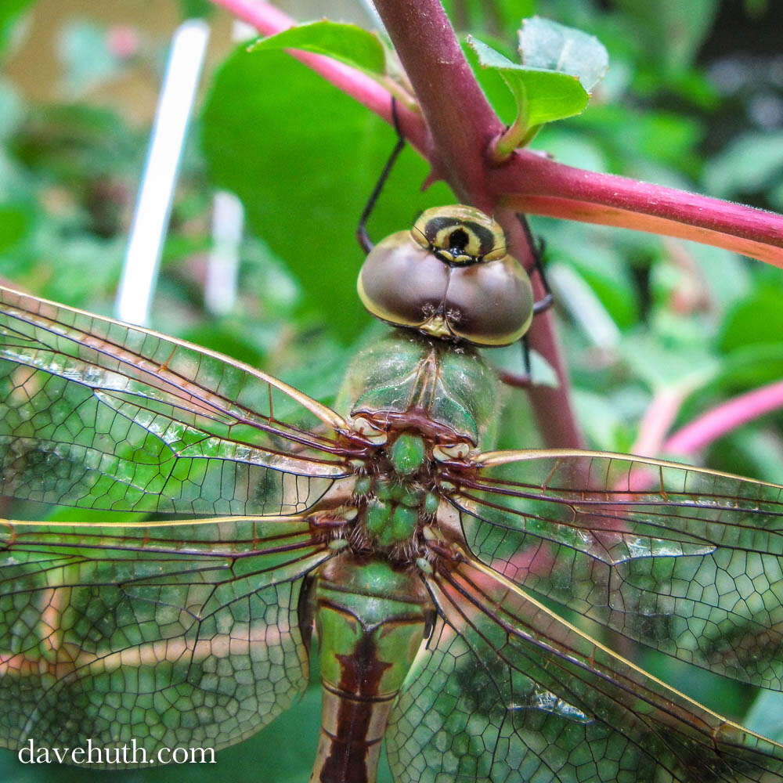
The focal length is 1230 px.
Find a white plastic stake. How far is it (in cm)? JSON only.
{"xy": [162, 171], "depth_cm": 35.7}
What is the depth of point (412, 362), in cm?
27.8
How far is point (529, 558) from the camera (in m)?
0.263
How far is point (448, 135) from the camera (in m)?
0.250
